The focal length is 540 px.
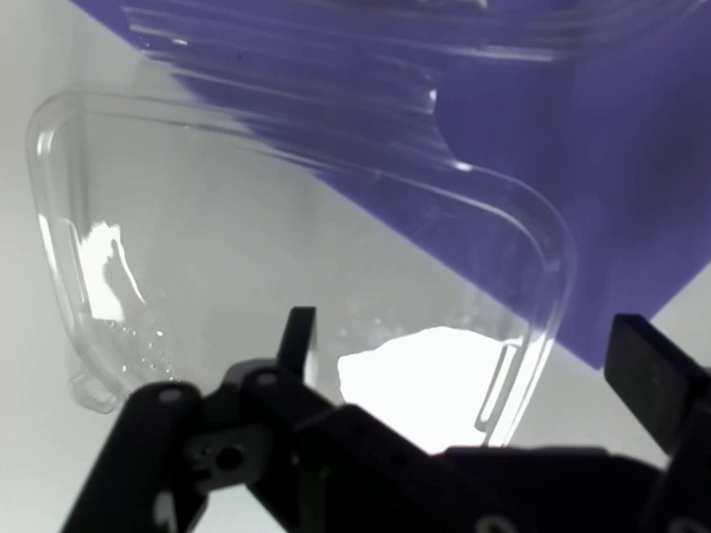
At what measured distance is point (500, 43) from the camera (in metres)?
0.166

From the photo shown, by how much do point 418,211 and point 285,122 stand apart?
2.25 inches

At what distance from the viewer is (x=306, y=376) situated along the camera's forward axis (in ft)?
0.432

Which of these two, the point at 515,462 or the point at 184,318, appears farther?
the point at 184,318

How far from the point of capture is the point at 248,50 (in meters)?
0.190

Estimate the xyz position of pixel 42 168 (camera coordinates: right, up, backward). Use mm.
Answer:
(-129, 41, -227)

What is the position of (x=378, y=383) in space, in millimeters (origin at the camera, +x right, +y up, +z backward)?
(9, -46, -214)

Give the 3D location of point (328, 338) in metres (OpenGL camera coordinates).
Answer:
(-0.011, -0.029, -0.215)

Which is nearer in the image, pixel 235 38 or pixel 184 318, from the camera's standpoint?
pixel 235 38

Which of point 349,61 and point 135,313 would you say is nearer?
point 349,61

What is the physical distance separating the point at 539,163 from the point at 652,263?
1.92 inches

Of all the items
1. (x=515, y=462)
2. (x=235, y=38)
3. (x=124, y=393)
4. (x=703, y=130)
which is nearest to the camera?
(x=515, y=462)

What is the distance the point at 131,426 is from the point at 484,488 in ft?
0.206

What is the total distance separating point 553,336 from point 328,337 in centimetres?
8.4

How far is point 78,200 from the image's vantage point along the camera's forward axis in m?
0.227

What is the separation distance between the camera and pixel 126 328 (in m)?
0.241

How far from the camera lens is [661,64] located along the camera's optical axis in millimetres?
158

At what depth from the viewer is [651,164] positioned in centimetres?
16.6

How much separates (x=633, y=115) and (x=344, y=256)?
10.5 cm

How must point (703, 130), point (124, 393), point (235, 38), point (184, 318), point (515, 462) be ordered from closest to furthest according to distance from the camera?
point (515, 462) < point (703, 130) < point (235, 38) < point (184, 318) < point (124, 393)

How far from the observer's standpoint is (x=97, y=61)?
0.207 meters

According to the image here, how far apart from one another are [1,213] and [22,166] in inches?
1.03

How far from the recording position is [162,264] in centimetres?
22.6
